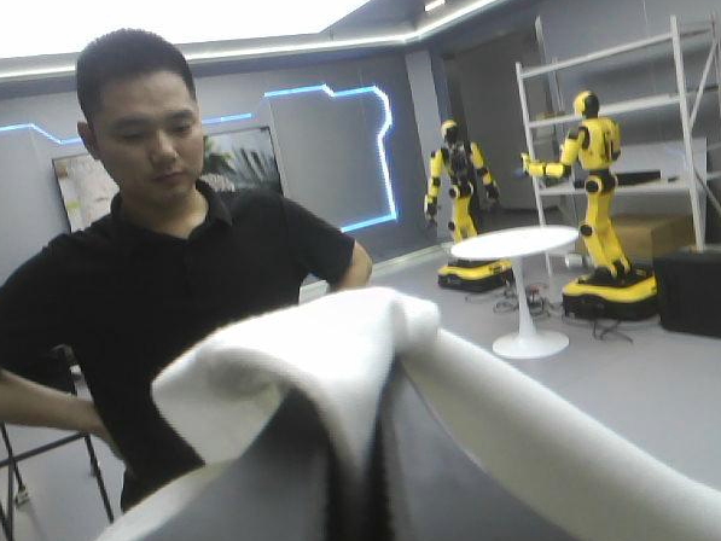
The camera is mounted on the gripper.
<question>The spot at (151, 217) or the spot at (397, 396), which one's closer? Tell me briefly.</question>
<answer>It's the spot at (397, 396).</answer>
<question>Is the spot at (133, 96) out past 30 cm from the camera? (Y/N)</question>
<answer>Y.</answer>
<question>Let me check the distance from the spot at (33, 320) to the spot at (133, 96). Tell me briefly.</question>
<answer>I get 35.9 cm.</answer>
